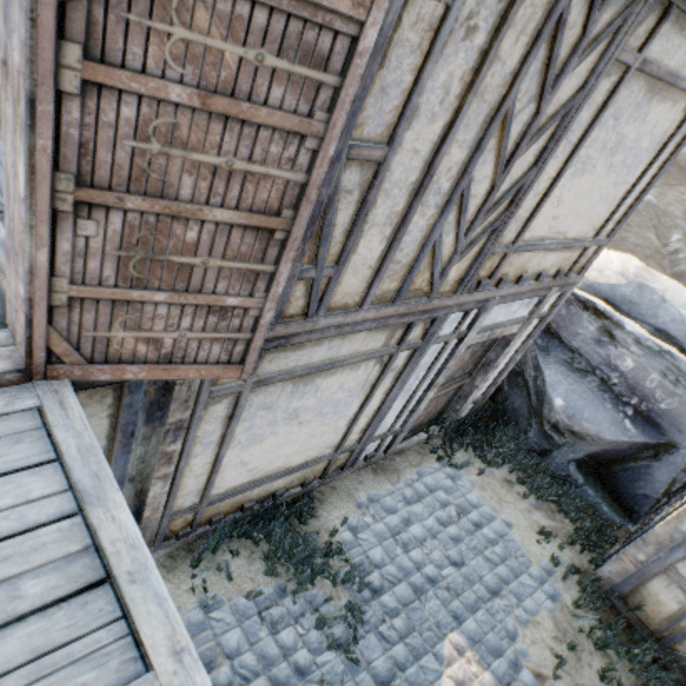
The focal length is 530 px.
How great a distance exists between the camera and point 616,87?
4.39 m

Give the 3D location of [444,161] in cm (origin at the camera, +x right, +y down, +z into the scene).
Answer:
(72, -127, 379)

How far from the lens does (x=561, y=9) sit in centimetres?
337

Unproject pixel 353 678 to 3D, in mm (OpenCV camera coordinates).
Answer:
(105, 3365, 5219)

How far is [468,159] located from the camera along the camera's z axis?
3.93 m

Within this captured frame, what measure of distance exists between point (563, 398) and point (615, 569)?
8.46 ft

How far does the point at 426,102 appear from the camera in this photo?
10.8ft

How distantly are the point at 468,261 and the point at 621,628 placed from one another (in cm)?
552

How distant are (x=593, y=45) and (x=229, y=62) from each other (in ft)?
9.71

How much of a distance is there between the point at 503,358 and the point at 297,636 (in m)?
4.46

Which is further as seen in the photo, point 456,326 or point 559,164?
point 456,326

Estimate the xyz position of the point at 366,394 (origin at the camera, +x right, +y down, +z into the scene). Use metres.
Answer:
(0.26, 0.57, 5.80)

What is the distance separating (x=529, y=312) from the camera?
22.9 feet

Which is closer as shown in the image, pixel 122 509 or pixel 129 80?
pixel 129 80

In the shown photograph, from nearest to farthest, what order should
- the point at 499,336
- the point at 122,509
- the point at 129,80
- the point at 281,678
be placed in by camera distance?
the point at 129,80 → the point at 122,509 → the point at 281,678 → the point at 499,336

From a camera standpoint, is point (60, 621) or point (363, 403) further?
point (363, 403)

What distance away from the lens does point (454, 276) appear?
5077 millimetres

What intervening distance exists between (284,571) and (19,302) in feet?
14.0

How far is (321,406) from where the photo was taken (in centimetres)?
535

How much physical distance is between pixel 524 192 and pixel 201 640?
16.7 ft

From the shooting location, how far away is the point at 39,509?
237 cm

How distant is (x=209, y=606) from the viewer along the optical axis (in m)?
5.24

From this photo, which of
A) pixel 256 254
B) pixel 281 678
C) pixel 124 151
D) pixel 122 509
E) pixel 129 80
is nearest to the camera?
pixel 129 80
